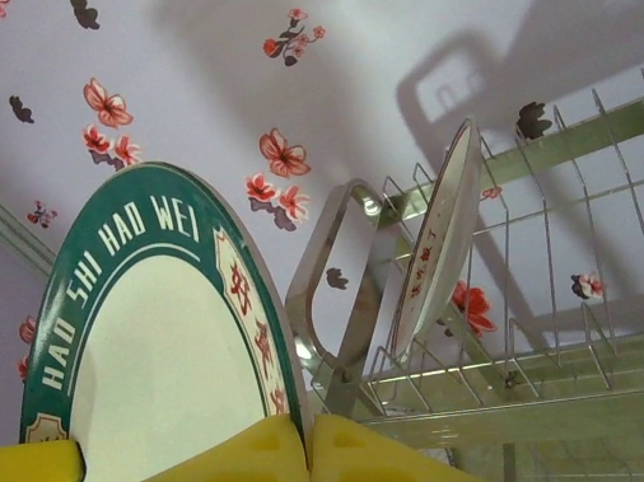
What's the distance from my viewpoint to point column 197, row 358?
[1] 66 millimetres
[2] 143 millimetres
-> [2] 143 millimetres
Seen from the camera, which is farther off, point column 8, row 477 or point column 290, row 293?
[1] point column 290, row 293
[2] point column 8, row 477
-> [1] point column 290, row 293
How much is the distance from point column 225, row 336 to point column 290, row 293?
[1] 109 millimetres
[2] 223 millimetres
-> [2] 223 millimetres
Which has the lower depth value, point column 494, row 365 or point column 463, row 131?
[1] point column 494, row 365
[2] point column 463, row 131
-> [2] point column 463, row 131
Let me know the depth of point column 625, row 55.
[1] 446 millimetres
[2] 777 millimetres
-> [1] 446 millimetres
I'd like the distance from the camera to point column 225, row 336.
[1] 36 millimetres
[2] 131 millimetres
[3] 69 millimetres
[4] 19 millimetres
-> [2] 131 millimetres
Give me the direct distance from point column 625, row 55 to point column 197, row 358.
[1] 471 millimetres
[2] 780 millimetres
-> [1] 471 millimetres
